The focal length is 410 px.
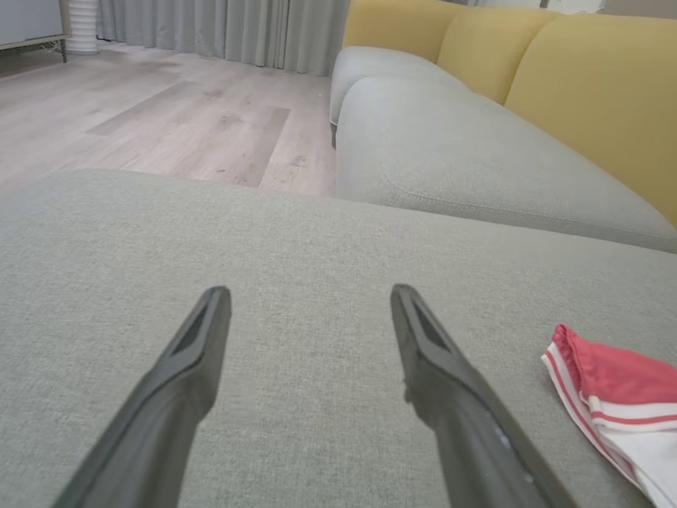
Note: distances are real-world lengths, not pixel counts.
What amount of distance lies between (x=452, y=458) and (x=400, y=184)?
2.040 ft

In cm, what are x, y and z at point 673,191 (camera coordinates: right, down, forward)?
(65.1, -12.1, 81.6)

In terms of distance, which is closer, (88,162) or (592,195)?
(592,195)

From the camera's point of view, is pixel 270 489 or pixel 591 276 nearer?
pixel 270 489

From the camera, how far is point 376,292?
0.315m

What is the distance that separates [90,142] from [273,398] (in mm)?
1581

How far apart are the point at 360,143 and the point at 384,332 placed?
2.368ft

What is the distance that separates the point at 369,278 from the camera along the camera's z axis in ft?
1.082

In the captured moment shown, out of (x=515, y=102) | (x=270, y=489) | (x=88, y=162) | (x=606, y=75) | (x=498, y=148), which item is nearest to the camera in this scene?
(x=270, y=489)

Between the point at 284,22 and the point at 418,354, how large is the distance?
3.832m

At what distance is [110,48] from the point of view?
313.8 centimetres

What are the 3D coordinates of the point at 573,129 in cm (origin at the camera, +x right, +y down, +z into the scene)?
(65.2, -34.7, 117.1)

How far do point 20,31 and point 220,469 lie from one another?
2765mm

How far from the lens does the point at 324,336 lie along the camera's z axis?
266 mm

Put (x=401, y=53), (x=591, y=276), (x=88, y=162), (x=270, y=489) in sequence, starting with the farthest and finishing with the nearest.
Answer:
(x=401, y=53) > (x=88, y=162) > (x=591, y=276) > (x=270, y=489)

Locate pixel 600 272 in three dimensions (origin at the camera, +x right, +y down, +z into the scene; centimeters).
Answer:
(25.7, 1.8, 41.2)

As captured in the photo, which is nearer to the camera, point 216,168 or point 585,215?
point 585,215

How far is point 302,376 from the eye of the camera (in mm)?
237

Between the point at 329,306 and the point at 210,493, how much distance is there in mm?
146

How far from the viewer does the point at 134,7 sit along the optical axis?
3.269m

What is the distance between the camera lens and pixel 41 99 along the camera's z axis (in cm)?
177.2

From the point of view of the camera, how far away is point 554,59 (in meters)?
1.332

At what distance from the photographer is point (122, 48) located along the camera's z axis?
10.370 feet
